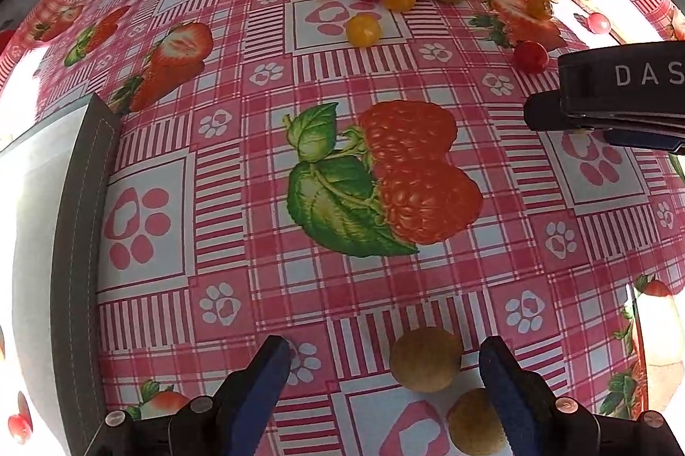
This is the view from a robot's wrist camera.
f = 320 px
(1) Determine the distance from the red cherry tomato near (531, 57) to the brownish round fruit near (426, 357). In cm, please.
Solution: About 17.1 cm.
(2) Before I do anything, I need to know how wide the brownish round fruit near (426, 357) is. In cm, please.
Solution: About 2.5 cm.
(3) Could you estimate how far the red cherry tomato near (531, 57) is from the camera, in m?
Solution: About 0.148 m.
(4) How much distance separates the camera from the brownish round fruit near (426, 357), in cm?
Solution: About 10.4 cm.
